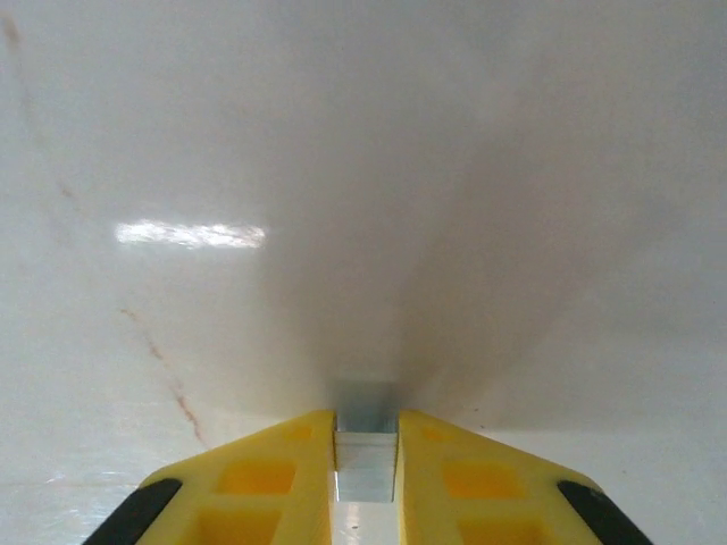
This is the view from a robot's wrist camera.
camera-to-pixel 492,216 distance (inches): 3
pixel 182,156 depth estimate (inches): 3
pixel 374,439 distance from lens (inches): 4
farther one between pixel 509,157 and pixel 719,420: pixel 719,420
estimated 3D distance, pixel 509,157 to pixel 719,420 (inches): 3
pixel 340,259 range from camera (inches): 3
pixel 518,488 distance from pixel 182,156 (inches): 3
